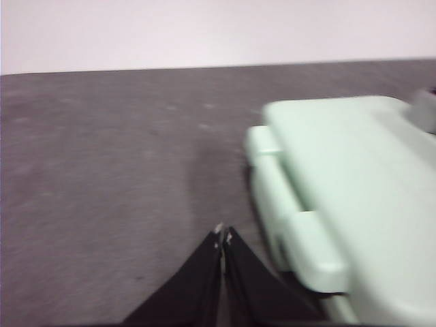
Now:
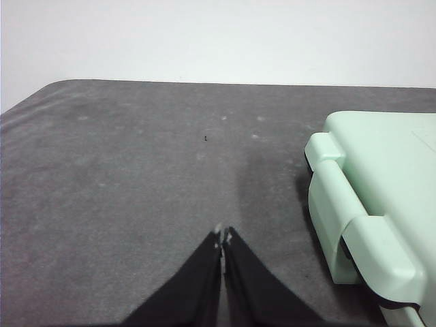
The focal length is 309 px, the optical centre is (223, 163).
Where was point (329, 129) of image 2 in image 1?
[267, 122]
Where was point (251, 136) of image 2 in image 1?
[199, 126]
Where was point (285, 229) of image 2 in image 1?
[234, 221]
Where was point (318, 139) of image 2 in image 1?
[256, 133]
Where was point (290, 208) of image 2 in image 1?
[239, 199]
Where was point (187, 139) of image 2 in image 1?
[134, 135]
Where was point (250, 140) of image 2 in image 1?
[198, 131]
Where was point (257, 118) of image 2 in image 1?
[204, 105]
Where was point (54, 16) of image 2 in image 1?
out of view
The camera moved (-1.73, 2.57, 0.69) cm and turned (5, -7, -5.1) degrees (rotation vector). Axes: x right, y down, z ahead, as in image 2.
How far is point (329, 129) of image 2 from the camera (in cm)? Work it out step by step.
In image 1: (267, 122)
Lens distortion: small
Without the rotation = (267, 122) rotated by (-5, 7, 5.1) degrees = (308, 154)
Parallax in y = 154 - 129 = 25 px
Pixels from centre = 154 - 163 = -9 px
Depth = (focal length * move down - pixels from centre * move ahead) / parallax = (309 * 2.57 - (-9) * 0.69) / 25 = (794.13 - (-6.21)) / 25 = 800.34 / 25 = 32.0 cm
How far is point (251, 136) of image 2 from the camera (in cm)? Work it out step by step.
In image 1: (199, 126)
Lens distortion: small
Without the rotation = (199, 126) rotated by (-5, 7, 5.1) degrees = (239, 153)
Parallax in y = 153 - 136 = 17 px
Pixels from centre = 153 - 163 = -10 px
Depth = (focal length * move down - pixels from centre * move ahead) / parallax = (309 * 2.57 - (-10) * 0.69) / 17 = (794.13 - (-6.9)) / 17 = 801.03 / 17 = 47.1 cm
